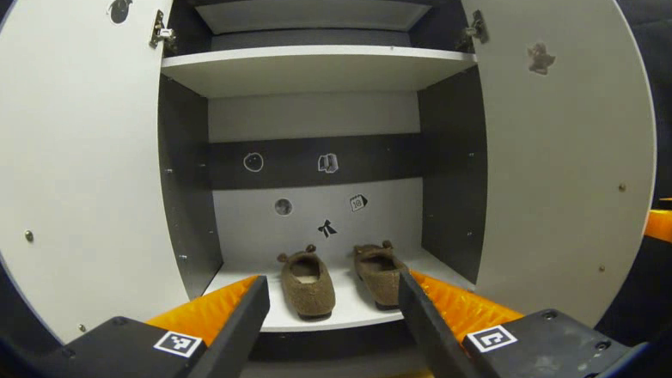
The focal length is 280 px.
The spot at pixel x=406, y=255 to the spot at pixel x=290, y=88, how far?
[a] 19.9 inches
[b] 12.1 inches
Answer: a
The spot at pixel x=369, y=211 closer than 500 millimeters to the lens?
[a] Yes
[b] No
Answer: b
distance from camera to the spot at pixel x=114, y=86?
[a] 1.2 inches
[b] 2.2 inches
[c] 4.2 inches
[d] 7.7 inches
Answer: d
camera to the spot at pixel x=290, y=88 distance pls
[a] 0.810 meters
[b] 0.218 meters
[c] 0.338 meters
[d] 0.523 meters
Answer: d
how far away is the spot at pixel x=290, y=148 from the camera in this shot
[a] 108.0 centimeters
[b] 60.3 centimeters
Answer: b
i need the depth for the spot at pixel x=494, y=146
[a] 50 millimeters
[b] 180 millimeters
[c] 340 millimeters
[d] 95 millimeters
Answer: c
